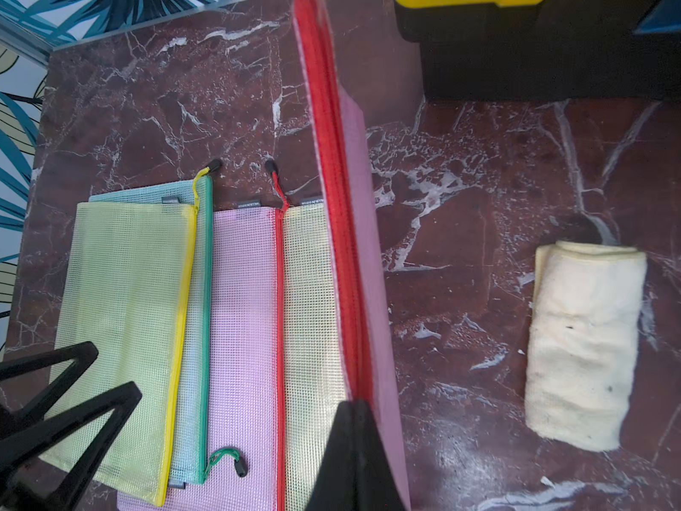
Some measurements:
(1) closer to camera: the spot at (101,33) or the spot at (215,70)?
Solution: the spot at (215,70)
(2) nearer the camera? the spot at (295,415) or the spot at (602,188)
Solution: the spot at (602,188)
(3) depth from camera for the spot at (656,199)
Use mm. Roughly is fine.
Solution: approximately 235 mm
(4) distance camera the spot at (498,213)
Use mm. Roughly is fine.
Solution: approximately 272 mm
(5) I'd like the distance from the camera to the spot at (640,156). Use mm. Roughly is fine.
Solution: approximately 241 mm
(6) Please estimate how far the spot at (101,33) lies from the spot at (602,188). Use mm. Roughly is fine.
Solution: approximately 767 mm
